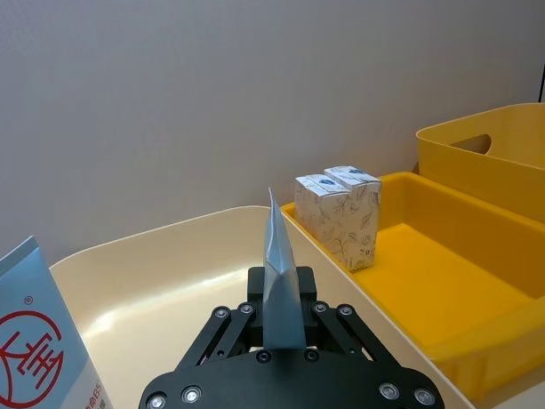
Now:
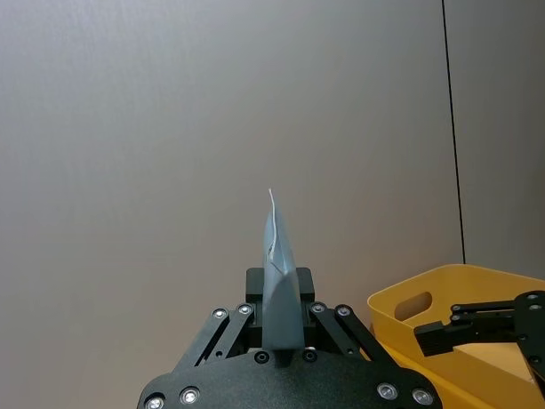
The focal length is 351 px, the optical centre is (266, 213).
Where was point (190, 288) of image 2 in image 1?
[211, 99]
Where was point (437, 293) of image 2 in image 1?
[498, 138]
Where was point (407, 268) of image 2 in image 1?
[467, 104]
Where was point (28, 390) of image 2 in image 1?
[46, 195]
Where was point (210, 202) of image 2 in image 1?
out of view
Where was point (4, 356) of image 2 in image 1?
[14, 156]
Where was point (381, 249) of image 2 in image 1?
[440, 75]
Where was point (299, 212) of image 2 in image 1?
[343, 14]
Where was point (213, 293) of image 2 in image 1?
[237, 108]
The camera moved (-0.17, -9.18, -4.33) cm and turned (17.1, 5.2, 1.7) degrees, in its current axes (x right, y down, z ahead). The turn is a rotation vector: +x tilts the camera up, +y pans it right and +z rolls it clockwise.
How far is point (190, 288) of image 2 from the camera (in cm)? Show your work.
Same point in image 1: (211, 99)
Lens distortion: small
Corrected for the turn = (211, 99) rotated by (-17.1, -5.2, -1.7) degrees = (179, 209)
Shift in y = 209 - 288 = -79 px
Pixels from centre = 209 - 213 = -4 px
Depth = (focal length × move down - pixels from centre × move ahead) / shift = (351 × (-9.18) - (-4) × (-4.33)) / (-79) = (-3222.18 - 17.32) / (-79) = -3239.5 / (-79) = 41.0 cm
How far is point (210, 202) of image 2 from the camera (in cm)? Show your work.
Same point in image 1: out of view, so can't triangulate
Depth ≈ 40.3 cm
